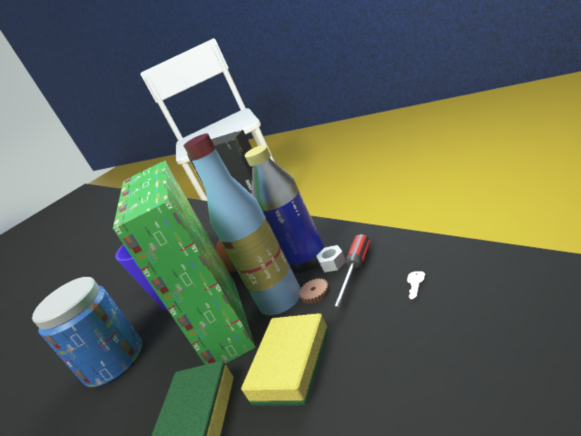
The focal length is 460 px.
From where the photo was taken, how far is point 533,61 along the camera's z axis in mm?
2433

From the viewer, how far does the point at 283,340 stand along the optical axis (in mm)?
488

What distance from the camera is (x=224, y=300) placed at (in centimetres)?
50.3

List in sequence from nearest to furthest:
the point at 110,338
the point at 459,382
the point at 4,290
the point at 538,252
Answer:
the point at 459,382, the point at 538,252, the point at 110,338, the point at 4,290

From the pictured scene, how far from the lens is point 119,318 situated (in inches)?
23.43

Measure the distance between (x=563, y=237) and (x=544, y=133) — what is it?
747 mm

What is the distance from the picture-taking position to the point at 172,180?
57.0 centimetres

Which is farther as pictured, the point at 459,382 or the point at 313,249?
the point at 313,249

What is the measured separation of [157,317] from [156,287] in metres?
0.226

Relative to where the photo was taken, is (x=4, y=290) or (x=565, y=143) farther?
(x=565, y=143)

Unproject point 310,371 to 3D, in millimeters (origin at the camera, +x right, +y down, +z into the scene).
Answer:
(20, 151, 454)

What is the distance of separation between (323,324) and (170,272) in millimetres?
172

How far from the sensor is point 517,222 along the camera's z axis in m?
1.552

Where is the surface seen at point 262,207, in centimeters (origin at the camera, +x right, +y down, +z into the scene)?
(-3.5, -1.3, 59.0)

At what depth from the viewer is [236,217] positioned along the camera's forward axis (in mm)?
513

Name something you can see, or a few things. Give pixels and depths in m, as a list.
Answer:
- key (415, 282): 0.517 m
- bottle (284, 211): 0.586 m
- box (182, 264): 0.475 m
- jar (88, 331): 0.556 m

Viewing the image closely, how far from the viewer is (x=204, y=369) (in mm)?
496

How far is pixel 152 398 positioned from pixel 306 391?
20.2 cm
